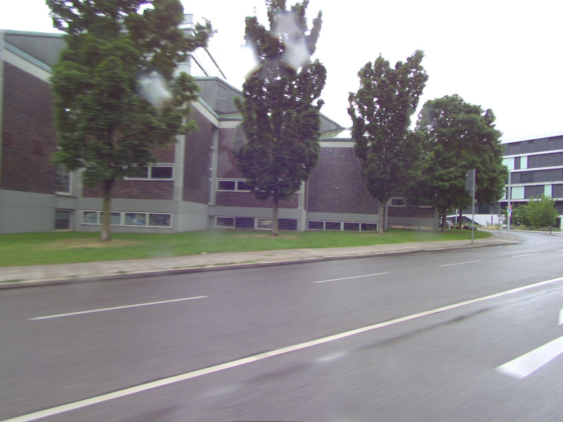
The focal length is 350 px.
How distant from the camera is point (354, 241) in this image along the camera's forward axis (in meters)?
19.1

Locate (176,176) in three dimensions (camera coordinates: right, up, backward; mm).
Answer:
(-6424, 2029, -20988)

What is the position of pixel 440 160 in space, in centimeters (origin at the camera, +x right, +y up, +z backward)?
(1407, 428, -3164)

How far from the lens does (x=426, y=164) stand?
30.9 meters

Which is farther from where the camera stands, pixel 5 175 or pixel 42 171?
pixel 42 171

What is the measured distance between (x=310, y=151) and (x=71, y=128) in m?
12.1

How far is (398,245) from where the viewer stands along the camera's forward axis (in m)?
17.6

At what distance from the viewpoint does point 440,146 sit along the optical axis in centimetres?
3729

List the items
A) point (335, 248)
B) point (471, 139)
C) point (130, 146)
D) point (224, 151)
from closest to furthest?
point (130, 146), point (335, 248), point (224, 151), point (471, 139)

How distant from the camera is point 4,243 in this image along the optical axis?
1313cm

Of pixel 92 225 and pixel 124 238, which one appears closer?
pixel 124 238

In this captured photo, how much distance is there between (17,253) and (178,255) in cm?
505

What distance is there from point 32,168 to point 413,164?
24951 millimetres

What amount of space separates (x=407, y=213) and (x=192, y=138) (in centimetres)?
2705

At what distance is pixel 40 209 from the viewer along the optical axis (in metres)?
19.2

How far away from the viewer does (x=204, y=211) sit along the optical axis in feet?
84.3

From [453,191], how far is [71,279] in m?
30.2

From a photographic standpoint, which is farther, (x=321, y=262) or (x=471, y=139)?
(x=471, y=139)

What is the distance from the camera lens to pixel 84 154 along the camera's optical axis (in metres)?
13.7

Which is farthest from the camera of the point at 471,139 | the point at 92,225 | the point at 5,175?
the point at 471,139

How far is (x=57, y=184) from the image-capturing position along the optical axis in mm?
21962

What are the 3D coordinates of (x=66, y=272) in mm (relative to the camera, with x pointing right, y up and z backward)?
(-5630, -1539, -8789)

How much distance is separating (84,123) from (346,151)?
2518 cm
